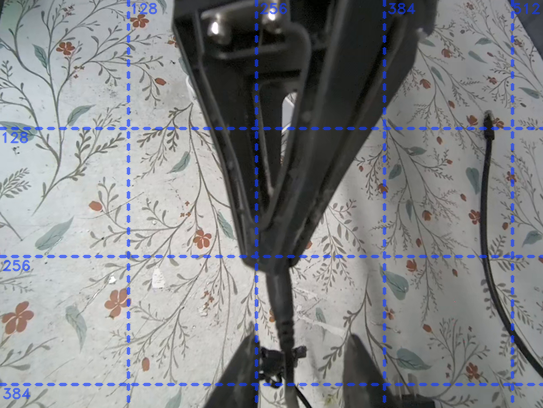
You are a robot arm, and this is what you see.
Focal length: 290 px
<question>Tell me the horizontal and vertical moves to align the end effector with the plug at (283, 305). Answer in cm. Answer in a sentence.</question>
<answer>Slide 0.5 centimetres to the left and 1.2 centimetres up.</answer>
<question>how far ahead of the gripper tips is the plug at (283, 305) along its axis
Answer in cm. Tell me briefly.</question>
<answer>About 0.7 centimetres, forward only.</answer>
